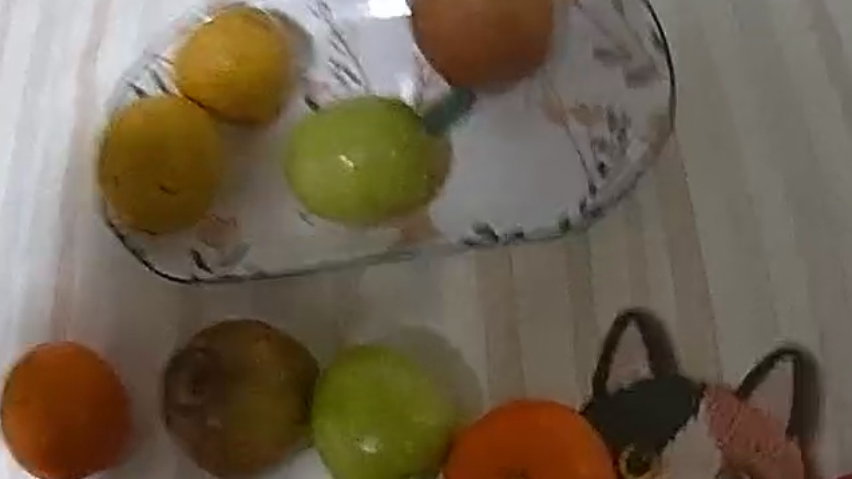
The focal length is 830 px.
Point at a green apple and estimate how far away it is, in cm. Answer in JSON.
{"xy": [368, 158], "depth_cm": 33.0}
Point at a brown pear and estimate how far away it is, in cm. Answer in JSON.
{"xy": [241, 399], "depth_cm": 30.6}
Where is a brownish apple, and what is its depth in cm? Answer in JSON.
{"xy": [484, 15], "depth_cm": 33.1}
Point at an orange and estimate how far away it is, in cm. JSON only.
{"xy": [63, 410], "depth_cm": 33.6}
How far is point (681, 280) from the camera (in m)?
0.332
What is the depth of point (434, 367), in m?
0.347
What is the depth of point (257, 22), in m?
0.374
